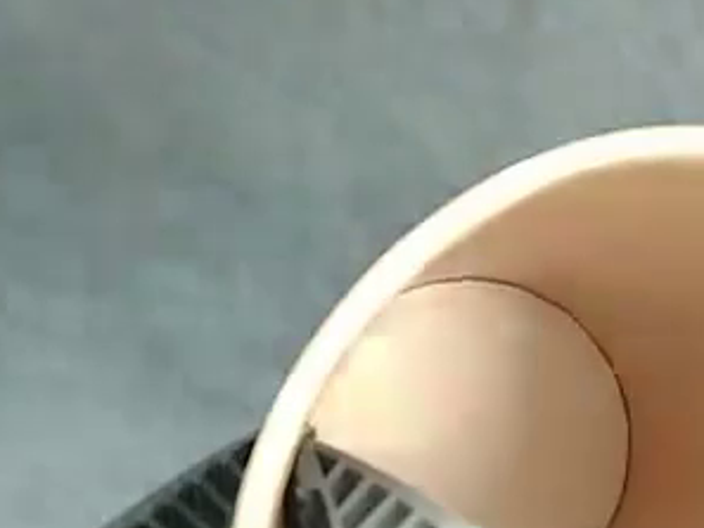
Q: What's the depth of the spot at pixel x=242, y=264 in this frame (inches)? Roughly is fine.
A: Looks like 10 in.
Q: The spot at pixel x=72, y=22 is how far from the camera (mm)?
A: Its depth is about 275 mm.
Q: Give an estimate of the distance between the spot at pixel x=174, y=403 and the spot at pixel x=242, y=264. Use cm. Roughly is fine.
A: Around 4 cm, point to point.
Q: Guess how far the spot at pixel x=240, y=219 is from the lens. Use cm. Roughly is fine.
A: Its depth is about 26 cm.
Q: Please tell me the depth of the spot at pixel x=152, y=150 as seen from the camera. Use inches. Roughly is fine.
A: The camera is 11 in from the spot at pixel x=152, y=150.
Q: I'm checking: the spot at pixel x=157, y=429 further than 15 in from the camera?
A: nope
